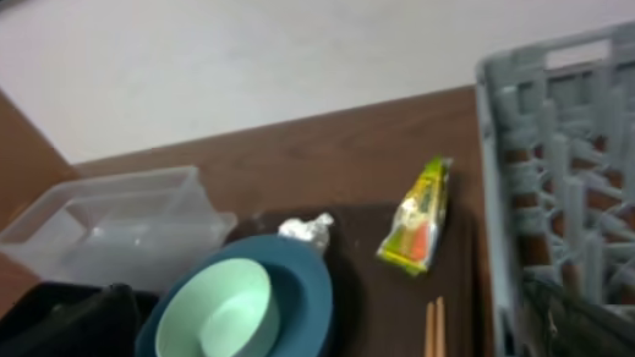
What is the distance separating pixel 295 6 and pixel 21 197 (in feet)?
2.708

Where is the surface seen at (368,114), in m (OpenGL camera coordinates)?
(0.083, 0.104, -0.636)

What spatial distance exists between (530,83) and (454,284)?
0.242 metres

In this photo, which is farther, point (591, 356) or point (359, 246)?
point (359, 246)

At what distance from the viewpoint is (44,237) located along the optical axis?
613 millimetres

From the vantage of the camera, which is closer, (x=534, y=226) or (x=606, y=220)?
(x=606, y=220)

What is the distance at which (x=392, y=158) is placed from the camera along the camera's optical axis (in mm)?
525

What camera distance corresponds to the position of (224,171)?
2.231 ft

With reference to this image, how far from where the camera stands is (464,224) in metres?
0.394

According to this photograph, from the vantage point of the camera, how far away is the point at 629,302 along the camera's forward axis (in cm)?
27.6

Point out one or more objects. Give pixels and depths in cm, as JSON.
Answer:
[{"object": "chopsticks", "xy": [432, 346], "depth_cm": 31.2}]

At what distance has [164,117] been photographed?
0.822 metres

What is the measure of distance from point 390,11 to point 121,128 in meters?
0.646

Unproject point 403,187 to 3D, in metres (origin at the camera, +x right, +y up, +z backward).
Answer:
(0.102, -0.011, -0.474)

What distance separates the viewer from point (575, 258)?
31.0 cm

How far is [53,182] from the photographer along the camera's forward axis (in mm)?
1013

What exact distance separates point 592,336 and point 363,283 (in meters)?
0.329

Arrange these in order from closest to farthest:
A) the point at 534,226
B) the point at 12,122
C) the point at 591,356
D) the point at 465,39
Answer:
the point at 591,356 → the point at 534,226 → the point at 465,39 → the point at 12,122
